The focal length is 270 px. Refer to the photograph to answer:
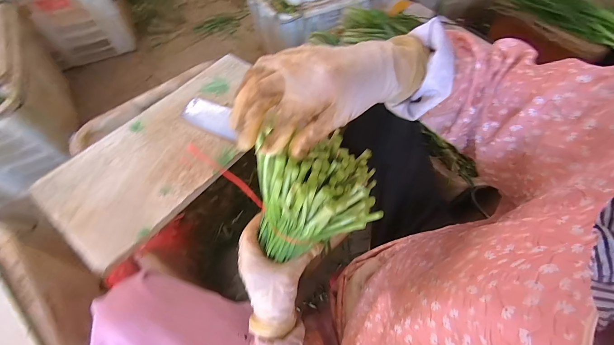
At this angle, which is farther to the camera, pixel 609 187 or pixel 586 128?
pixel 586 128

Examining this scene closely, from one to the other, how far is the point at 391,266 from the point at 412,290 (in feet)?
0.349

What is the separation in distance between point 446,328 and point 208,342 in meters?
0.290

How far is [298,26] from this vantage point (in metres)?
1.043

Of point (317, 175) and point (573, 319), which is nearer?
point (573, 319)

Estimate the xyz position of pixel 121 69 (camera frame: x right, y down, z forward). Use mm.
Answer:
(-1014, -562, 1487)

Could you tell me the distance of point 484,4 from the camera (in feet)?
5.144

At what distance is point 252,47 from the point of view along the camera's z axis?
1.544 metres

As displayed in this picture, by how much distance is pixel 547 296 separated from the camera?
172 mm

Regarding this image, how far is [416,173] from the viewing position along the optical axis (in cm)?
65.9

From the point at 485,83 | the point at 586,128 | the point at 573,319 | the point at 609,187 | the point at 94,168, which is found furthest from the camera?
the point at 94,168

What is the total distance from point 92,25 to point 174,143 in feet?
4.125

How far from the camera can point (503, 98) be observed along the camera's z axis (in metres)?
0.323

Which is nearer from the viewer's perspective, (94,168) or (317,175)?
(317,175)

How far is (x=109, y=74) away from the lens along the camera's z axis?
4.994ft

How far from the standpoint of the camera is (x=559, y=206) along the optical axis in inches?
9.19

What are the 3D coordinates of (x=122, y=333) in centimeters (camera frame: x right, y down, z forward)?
(-22.8, 19.9, 33.6)

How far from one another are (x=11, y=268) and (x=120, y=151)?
0.294 meters

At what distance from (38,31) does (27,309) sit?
4.848 feet

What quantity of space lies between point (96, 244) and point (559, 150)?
73.0 centimetres

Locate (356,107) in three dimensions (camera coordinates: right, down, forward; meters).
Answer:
(0.043, -0.057, 0.238)

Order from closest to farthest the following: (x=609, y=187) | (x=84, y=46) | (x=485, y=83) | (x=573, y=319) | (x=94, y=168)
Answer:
(x=573, y=319) < (x=609, y=187) < (x=485, y=83) < (x=94, y=168) < (x=84, y=46)

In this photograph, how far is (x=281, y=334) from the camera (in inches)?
13.40
